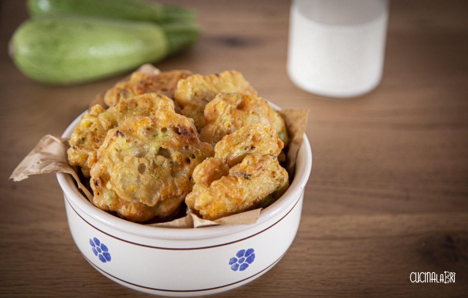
I need the width of the golden brown fritter seen at (x=147, y=165).
A. 6.9 centimetres
B. 39.2 centimetres
C. 22.0 centimetres
D. 12.3 centimetres
-> A. 6.9 centimetres
I need the width of the green zucchini seen at (x=92, y=47).
A. 2.5 centimetres
B. 1.2 centimetres
C. 5.2 centimetres
-> C. 5.2 centimetres
How long is the green zucchini seen at (x=92, y=47) in actual size?
A. 33.3 centimetres
B. 16.2 centimetres
-> B. 16.2 centimetres
i need the depth for the green zucchini seen at (x=92, y=47)
A. 33.6 centimetres
B. 69.0 centimetres
-> B. 69.0 centimetres
